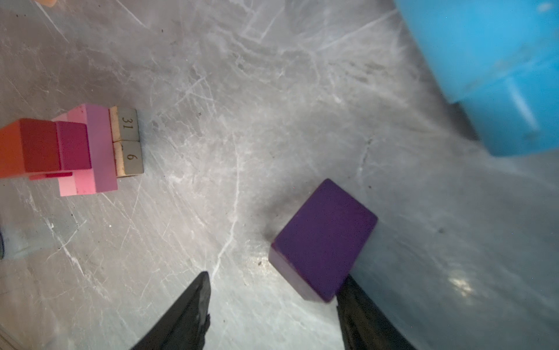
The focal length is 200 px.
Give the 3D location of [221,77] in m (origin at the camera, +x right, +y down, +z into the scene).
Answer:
(-0.032, -0.054, 0.122)

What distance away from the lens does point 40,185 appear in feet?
0.839

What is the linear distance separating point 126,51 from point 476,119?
0.733 feet

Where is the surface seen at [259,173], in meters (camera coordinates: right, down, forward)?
(-0.008, 0.002, 0.115)

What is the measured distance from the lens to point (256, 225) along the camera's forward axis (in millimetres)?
118

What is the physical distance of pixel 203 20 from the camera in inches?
4.94

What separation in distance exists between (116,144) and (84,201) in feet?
0.368

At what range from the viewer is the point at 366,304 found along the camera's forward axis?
7.1cm

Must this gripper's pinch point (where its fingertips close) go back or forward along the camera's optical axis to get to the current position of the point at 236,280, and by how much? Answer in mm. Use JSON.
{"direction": "forward", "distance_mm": 33}

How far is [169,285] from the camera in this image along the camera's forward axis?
0.156 meters

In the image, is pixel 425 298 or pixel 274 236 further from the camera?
pixel 274 236

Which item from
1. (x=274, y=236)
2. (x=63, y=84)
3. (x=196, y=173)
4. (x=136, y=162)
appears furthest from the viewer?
(x=63, y=84)

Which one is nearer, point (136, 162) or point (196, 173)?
point (196, 173)

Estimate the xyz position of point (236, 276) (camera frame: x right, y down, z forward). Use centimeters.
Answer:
(-2.4, 6.4, 12.7)

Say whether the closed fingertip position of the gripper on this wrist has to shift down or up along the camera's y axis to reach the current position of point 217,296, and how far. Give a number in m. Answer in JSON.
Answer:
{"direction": "down", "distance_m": 0.031}

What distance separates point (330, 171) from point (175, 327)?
0.083 metres

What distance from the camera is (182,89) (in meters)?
0.137

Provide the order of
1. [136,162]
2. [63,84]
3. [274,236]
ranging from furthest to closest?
[63,84]
[136,162]
[274,236]

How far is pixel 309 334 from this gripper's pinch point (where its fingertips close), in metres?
0.042

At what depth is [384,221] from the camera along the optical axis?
0.291ft

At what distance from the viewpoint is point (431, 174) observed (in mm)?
80

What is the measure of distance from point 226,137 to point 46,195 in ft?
0.969

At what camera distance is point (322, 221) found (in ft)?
0.282

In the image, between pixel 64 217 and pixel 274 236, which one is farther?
pixel 64 217

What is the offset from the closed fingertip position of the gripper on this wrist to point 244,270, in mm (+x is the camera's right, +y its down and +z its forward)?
(-17, 9, 29)

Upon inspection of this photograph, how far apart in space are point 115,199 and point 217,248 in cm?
12.2

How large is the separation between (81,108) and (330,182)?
0.582 ft
